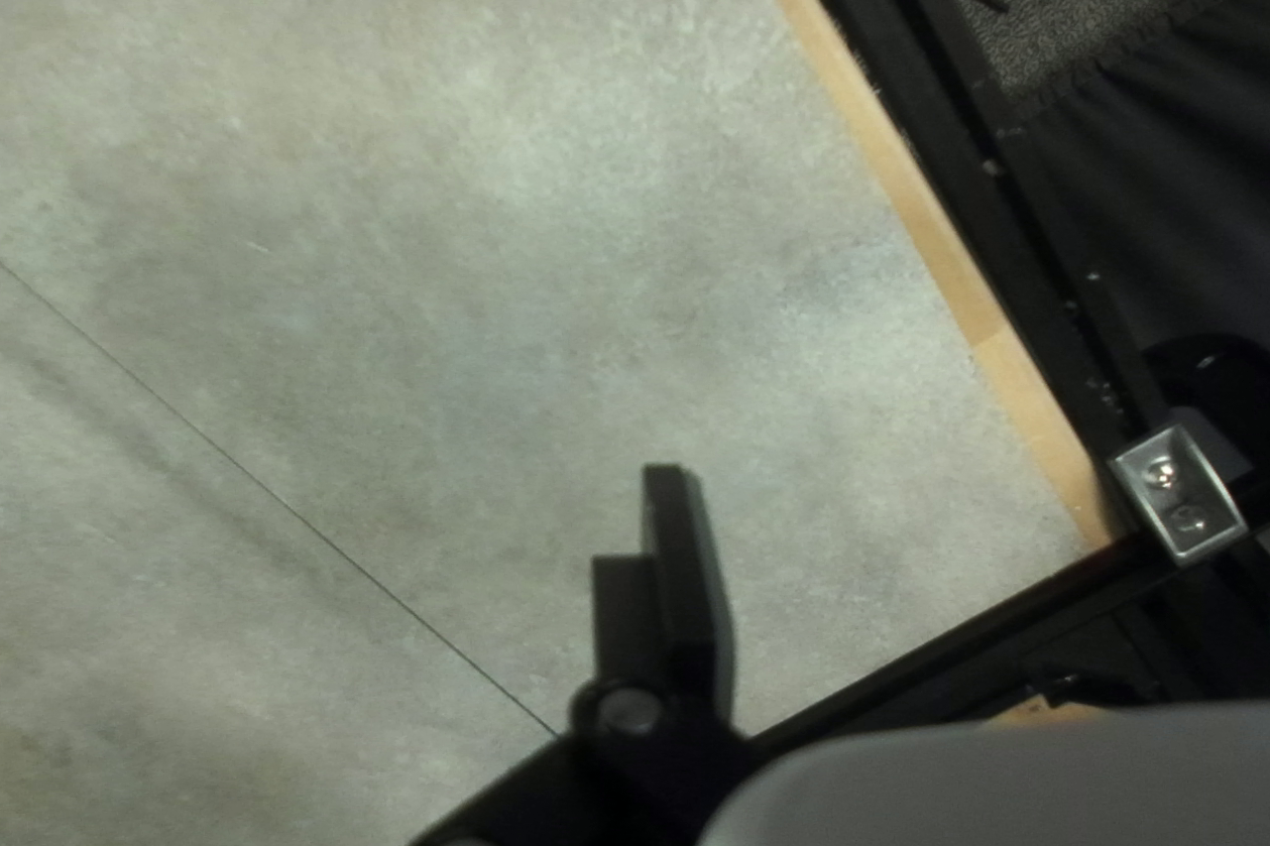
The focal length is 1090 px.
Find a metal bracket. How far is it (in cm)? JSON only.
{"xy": [1175, 489], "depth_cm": 28.2}
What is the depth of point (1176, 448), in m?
0.28
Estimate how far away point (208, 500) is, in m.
0.28
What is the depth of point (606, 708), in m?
0.11
